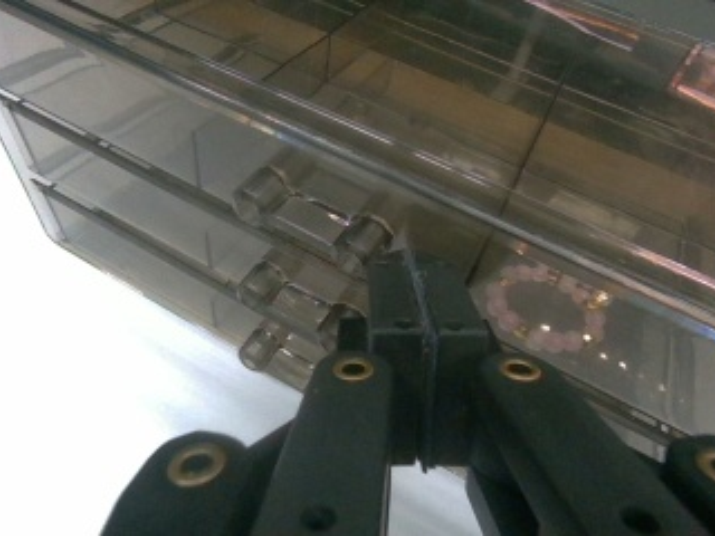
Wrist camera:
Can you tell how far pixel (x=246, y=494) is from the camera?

It's roughly 5.6 centimeters from the lens.

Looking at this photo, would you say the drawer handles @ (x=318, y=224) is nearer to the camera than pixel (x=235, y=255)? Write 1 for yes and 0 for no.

1

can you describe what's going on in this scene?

a black gripper is in front of a clear plastic organizer with stacked drawers and see-through handles. a pink beaded bracelet is visible inside on the right, and the surface around the organizer is white.

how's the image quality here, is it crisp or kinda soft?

it's a bit soft and grainy, with the white area at the lower left looking very bright.

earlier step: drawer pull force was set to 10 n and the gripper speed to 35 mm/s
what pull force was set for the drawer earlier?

the drawer pull force was set to 10 n.

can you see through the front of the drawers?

yes, they're see-through

